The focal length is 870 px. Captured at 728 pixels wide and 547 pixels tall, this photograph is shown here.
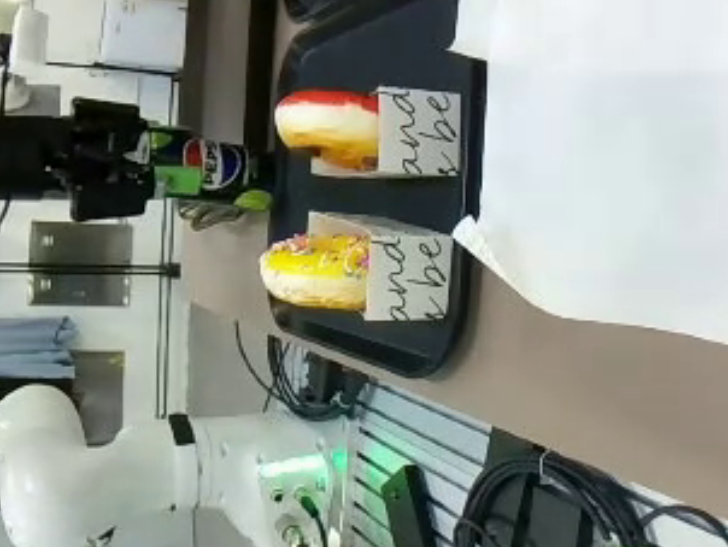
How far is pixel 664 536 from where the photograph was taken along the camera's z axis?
0.549 m

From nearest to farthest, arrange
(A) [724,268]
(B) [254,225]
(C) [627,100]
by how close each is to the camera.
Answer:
(A) [724,268] → (C) [627,100] → (B) [254,225]

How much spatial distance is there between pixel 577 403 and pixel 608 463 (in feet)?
0.120

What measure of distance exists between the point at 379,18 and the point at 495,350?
0.936 ft

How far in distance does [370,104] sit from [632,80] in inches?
7.13

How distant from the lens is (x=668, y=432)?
0.365 m

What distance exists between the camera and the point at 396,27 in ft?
2.003

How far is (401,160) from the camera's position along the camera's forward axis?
49.6 centimetres

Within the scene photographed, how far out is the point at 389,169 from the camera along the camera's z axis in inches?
19.58

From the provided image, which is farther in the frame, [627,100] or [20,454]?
[20,454]

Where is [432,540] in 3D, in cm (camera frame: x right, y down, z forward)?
(6.9, 26.2, 82.9)

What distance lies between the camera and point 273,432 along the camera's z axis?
107.8 centimetres

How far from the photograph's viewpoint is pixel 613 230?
37.0 cm

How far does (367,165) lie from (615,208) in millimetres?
199

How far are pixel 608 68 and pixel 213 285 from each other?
0.705 metres

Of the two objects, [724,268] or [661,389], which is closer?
[724,268]

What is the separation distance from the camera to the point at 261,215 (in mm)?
864

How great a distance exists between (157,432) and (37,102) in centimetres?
50.8

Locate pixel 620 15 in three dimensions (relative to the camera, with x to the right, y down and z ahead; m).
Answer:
(0.112, -0.113, 0.361)

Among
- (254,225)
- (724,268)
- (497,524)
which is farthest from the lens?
(254,225)

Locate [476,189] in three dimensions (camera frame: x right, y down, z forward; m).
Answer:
(0.065, -0.049, 0.505)

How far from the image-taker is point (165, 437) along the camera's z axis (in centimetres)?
102.0

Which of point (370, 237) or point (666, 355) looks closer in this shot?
point (666, 355)
